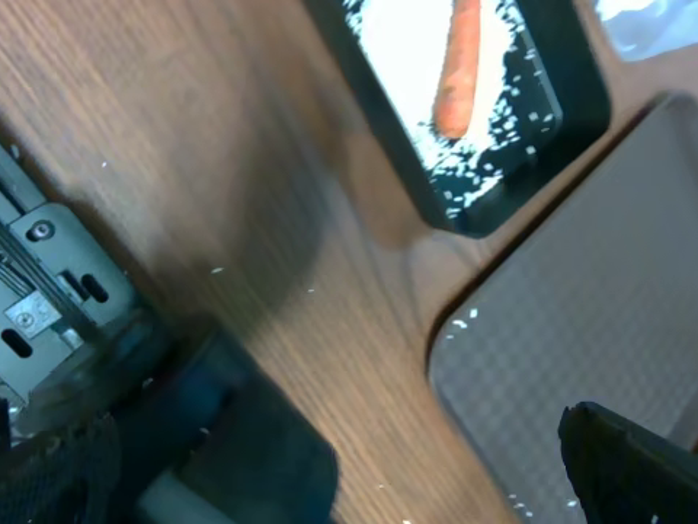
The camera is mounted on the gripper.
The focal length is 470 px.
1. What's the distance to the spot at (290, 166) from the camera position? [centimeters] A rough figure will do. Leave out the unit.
30
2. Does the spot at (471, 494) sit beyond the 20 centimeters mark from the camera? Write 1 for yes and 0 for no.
1
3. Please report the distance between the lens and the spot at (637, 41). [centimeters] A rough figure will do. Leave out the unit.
41
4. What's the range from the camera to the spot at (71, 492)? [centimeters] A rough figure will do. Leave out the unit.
8
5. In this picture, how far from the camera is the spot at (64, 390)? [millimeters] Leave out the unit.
117
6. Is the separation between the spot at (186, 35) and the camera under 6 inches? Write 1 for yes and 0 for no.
0
